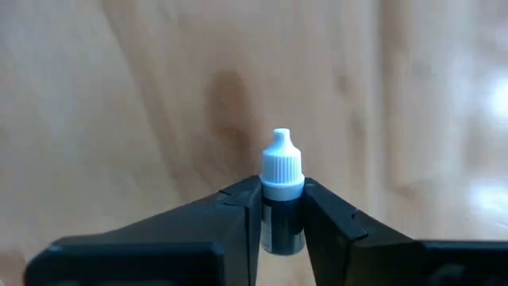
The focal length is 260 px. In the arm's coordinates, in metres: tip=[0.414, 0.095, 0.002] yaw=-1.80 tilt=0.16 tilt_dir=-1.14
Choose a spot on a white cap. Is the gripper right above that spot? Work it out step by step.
White cap: at (282, 162)
Spot straight below the gripper: (283, 187)
Gap right in the picture ≈ -0.004 m
Gap up in the picture ≈ 0.017 m
Picture right, in the arm's axes = (cos(yaw), sin(yaw)) = (cos(-1.80), sin(-1.80)) = (-0.227, -0.974)
Picture up, in the arm's axes = (-sin(yaw), cos(yaw)) = (0.974, -0.227)
Move = gap right × picture right + gap up × picture up = -0.004 × (-0.227, -0.974) + 0.017 × (0.974, -0.227) = (0.017, 0.000) m
New position = tip + move = (0.414, 0.095) + (0.017, 0.000) = (0.431, 0.095) m
Length of the move = √(0.017² + 0.000²) = 0.017 m
Lined up (within 0.02 m)? 0.017 < 0.02, so yes
